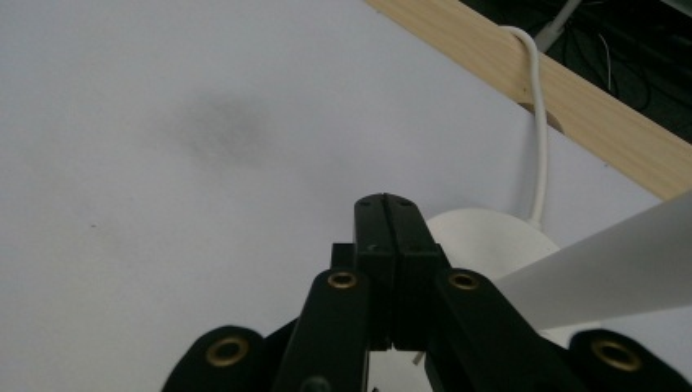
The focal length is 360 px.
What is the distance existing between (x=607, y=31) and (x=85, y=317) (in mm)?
1564

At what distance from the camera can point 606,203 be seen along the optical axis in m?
0.22

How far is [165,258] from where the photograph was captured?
0.18 metres

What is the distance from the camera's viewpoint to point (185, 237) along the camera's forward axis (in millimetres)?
183

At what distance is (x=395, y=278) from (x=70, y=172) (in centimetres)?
20.0

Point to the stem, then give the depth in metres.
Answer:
(603, 262), 0.101 metres

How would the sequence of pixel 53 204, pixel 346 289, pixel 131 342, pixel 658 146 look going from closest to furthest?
pixel 346 289, pixel 131 342, pixel 53 204, pixel 658 146

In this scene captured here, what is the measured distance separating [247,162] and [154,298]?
0.09 m

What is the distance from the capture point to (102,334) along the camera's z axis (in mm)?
160

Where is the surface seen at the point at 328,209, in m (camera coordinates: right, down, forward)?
(-0.009, 0.007, 0.198)

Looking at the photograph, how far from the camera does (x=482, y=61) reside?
26.8 cm

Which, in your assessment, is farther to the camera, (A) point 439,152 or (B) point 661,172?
(B) point 661,172

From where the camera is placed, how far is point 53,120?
0.20 m

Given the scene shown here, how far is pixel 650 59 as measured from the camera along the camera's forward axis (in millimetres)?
1163

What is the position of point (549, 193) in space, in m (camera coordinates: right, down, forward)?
(0.126, -0.002, 0.217)

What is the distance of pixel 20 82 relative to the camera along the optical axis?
0.702ft

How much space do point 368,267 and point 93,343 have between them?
0.15 meters
